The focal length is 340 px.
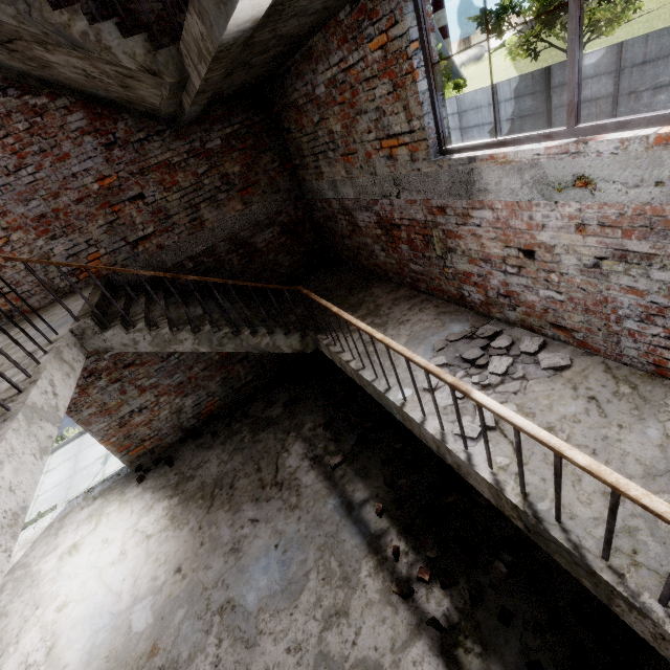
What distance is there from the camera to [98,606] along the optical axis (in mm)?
4770

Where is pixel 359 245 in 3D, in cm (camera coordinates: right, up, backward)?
(43, 155, -582)

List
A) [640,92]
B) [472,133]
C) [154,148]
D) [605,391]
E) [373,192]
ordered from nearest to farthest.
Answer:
[605,391], [373,192], [154,148], [640,92], [472,133]

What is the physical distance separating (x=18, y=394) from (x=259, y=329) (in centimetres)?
265

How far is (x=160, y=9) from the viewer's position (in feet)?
15.7

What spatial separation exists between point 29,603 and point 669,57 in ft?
78.4

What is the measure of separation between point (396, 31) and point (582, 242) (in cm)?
243

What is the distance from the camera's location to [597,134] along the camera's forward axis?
7.36ft

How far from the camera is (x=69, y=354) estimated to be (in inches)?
130

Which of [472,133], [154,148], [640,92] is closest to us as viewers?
[154,148]

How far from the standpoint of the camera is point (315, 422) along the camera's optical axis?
20.2ft

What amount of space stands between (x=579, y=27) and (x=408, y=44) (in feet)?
4.56

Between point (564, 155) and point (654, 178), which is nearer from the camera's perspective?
point (654, 178)

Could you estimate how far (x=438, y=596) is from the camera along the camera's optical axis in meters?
3.51

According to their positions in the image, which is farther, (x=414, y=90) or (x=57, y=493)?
(x=57, y=493)

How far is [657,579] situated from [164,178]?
7.00 meters

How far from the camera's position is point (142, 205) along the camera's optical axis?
18.0 ft

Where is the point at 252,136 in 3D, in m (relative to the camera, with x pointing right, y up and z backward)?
(-1.44, 3.48, -5.87)

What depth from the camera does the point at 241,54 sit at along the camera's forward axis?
3355mm

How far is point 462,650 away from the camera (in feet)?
10.3

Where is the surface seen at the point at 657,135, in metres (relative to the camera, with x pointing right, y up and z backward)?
(1.84, 1.14, -1.91)

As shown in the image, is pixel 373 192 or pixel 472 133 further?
pixel 472 133

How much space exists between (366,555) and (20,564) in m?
6.41
